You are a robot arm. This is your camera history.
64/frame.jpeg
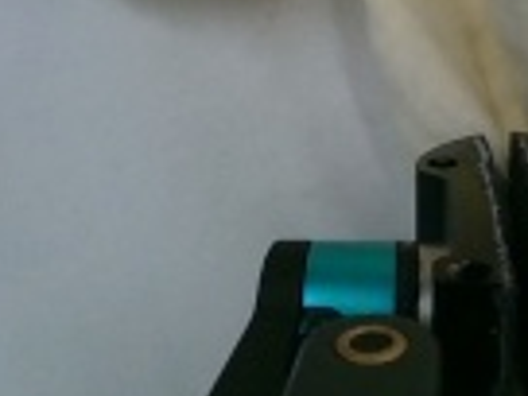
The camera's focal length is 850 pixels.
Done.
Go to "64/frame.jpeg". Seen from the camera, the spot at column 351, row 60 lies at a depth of 12.2 cm.
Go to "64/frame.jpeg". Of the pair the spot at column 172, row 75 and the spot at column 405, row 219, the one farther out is the spot at column 172, row 75.
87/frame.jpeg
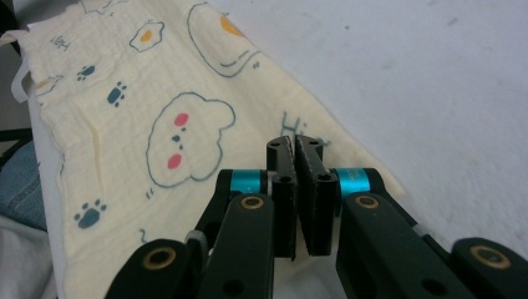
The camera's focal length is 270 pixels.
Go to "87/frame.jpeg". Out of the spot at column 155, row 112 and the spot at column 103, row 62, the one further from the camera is the spot at column 103, row 62.
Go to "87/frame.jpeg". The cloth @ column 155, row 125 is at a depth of 15.6 cm.
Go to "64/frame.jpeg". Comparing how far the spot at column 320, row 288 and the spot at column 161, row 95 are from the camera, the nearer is the spot at column 320, row 288.
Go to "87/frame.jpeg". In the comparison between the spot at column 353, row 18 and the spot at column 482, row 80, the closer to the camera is the spot at column 482, row 80.
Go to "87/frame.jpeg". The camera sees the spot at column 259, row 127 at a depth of 12.9 cm.
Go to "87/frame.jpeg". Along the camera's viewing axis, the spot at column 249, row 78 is 14.3 cm out.
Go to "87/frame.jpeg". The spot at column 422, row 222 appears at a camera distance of 9.0 cm.
